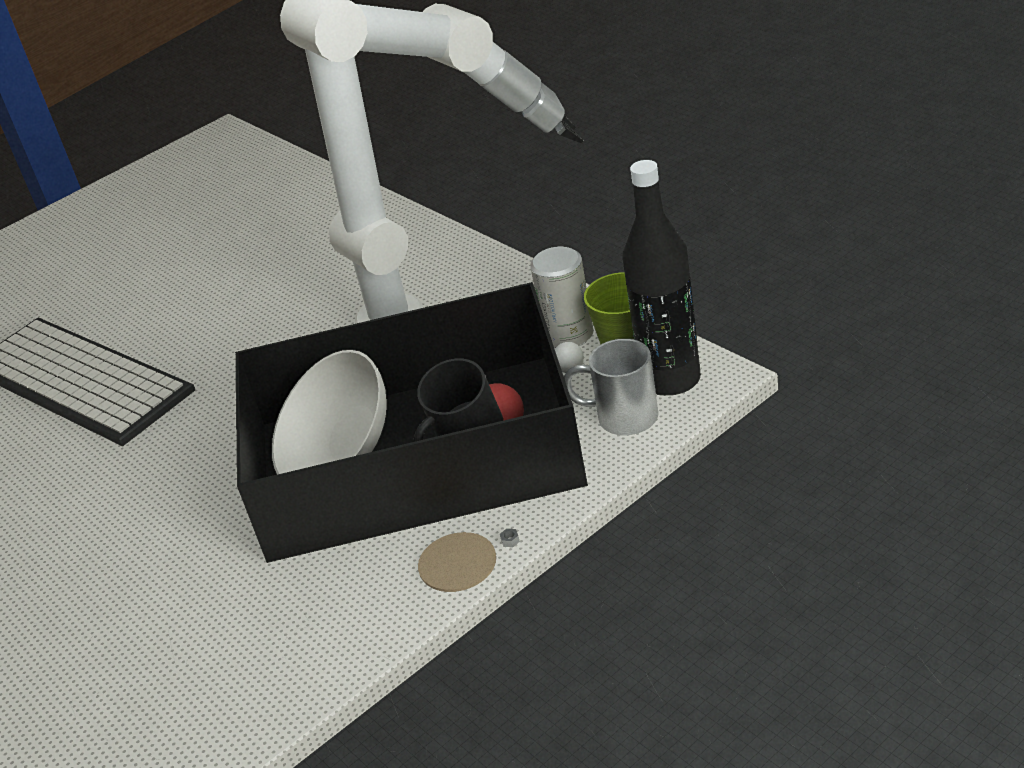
distance camera the can seen at x=562, y=294
A rough figure will do.
6 feet

In this picture, how far from the camera is the mug seen at x=620, y=394? A rough figure will do.
5 feet

Quick one: depth of the coaster seen at x=457, y=562? A rough figure will do.
5 feet

Is the bottle seen at x=660, y=288 more distant from the camera than 10 feet? Reply YES or NO.
NO

Would you say the spot at pixel x=673, y=385 sits under 3 feet away from the camera? Reply YES or NO.
NO

